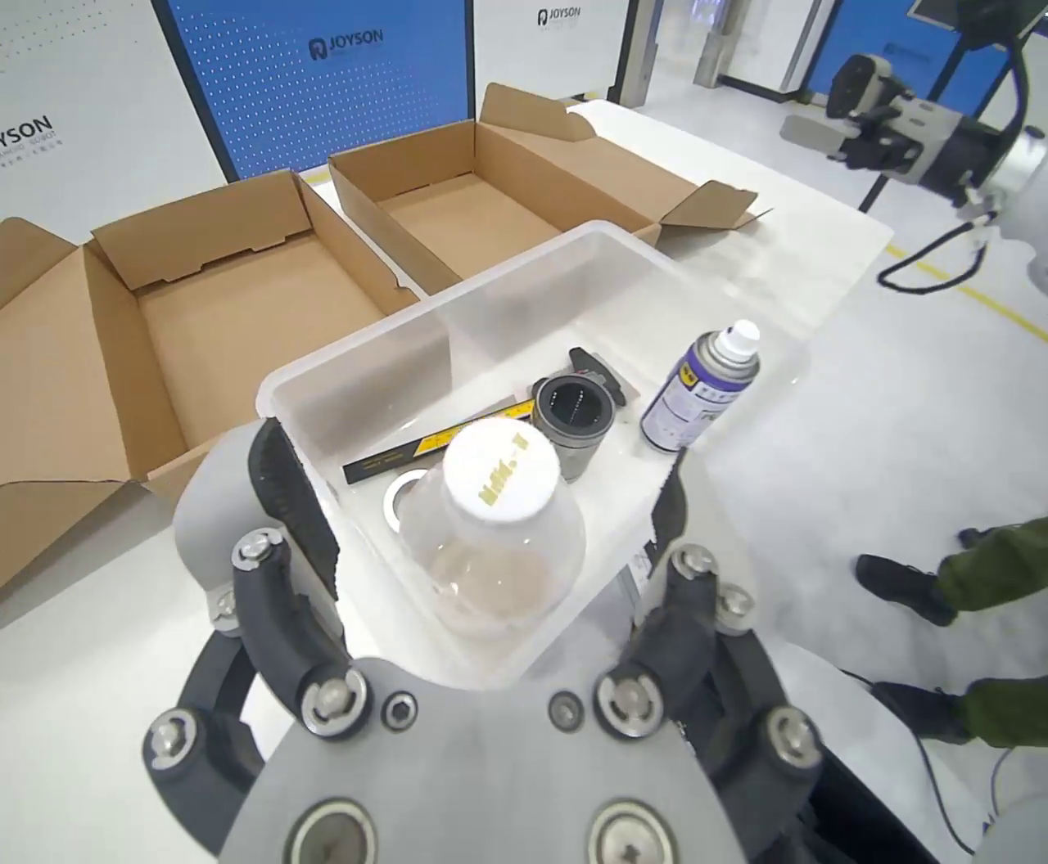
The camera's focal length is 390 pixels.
how long the spray can at column 700, row 388 in real life 4.5 in
How distant is the white-capped bottle at column 499, row 523 from the spray can at column 700, row 388? 8.4 in
1 in wide hole, the spray can at column 700, row 388 pass or not No
